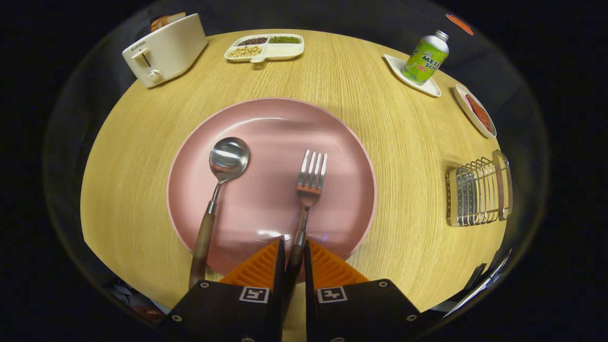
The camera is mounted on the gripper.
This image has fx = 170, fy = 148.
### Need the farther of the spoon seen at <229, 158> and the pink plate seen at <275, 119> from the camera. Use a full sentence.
Between the pink plate seen at <275, 119> and the spoon seen at <229, 158>, the one that lies farther from the camera is the pink plate.

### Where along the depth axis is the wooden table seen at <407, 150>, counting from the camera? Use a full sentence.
The scene depth at the wooden table seen at <407, 150> is 218 mm.

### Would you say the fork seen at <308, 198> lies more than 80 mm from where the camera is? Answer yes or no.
yes

